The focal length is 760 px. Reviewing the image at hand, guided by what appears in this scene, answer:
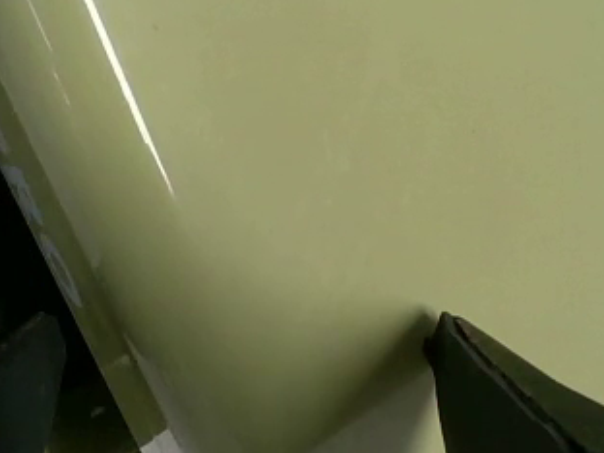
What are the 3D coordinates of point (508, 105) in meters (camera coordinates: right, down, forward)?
(0.040, -0.023, 0.150)

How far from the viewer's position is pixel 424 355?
0.146m

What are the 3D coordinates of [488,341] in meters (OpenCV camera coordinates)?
(0.032, 0.020, 0.130)

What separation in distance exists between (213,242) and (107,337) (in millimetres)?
31

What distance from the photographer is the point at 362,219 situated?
0.135m

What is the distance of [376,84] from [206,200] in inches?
1.46

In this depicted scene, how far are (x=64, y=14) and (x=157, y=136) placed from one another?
0.85 inches

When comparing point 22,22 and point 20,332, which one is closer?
point 22,22

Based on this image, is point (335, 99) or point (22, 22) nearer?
point (22, 22)

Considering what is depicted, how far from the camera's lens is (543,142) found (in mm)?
156

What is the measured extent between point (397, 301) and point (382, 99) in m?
0.037

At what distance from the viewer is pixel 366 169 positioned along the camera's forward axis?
0.134 m

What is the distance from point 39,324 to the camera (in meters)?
0.134

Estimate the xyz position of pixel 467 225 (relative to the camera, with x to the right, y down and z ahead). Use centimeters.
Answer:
(3.2, 0.0, 14.8)

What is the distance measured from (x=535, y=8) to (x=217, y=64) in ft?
0.229

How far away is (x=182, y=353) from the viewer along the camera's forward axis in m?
0.125

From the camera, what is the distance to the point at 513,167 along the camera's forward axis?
0.500ft

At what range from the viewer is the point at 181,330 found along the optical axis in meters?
0.123

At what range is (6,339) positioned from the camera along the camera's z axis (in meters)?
0.123

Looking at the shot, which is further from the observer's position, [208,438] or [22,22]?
[208,438]
